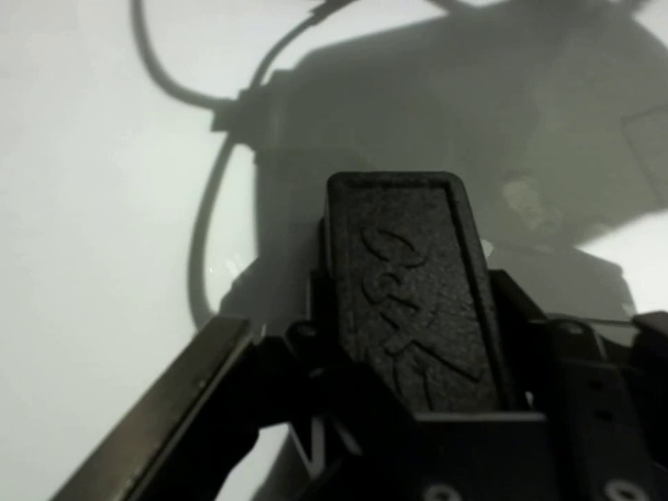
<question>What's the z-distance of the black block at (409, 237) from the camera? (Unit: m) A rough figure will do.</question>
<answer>The depth is 0.16 m.</answer>
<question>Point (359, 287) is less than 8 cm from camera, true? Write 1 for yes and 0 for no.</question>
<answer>0</answer>
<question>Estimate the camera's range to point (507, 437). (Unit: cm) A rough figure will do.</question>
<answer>Maybe 9 cm.</answer>
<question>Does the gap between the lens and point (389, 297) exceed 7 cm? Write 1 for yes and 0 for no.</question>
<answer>1</answer>
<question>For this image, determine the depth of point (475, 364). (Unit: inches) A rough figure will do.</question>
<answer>I'd say 5 in.</answer>
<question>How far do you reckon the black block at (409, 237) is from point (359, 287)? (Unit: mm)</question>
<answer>Looks like 24 mm.</answer>
